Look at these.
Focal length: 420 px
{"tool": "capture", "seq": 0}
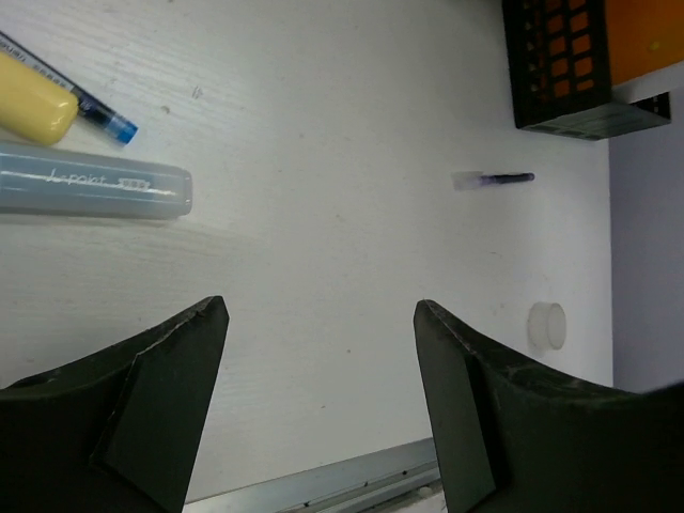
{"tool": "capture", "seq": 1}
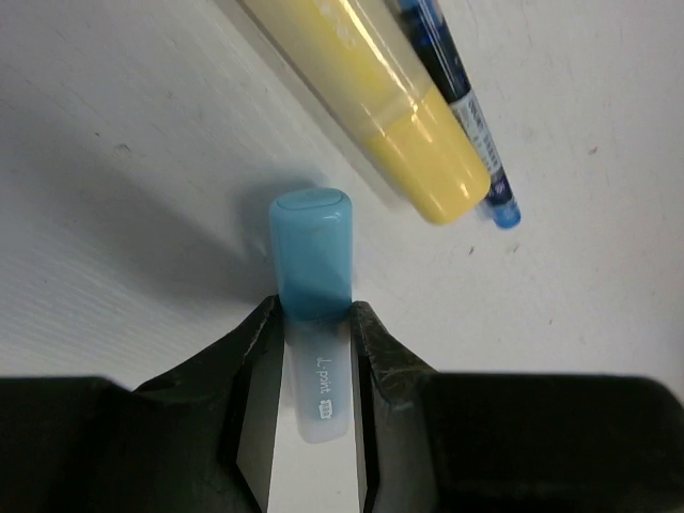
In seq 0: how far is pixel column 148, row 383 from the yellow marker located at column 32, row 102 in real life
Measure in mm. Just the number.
128

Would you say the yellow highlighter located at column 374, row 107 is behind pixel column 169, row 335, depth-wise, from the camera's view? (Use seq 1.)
No

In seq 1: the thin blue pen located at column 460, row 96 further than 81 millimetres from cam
Yes

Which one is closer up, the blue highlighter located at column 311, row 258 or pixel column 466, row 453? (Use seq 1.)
pixel column 466, row 453

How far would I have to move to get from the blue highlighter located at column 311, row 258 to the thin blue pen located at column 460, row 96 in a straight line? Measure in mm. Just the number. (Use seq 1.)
60

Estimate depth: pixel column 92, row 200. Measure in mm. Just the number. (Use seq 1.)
113

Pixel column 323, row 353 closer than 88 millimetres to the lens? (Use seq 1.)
No

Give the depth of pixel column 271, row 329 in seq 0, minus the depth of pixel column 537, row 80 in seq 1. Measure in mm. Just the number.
109

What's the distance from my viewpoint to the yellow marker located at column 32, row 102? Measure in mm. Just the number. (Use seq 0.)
154

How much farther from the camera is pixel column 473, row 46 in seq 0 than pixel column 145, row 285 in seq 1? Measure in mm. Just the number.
258

